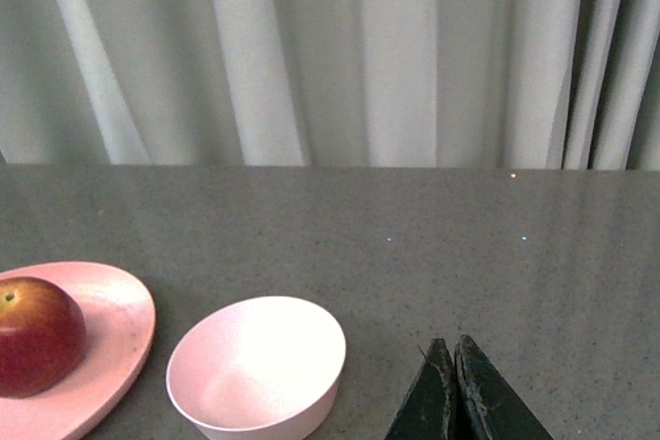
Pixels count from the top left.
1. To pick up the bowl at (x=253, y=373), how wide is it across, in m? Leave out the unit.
0.119
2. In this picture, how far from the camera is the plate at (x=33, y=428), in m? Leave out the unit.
0.354
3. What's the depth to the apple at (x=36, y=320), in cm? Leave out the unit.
36.3
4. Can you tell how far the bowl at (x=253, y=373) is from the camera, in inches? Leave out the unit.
15.6
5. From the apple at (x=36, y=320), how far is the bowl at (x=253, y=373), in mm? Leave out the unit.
153
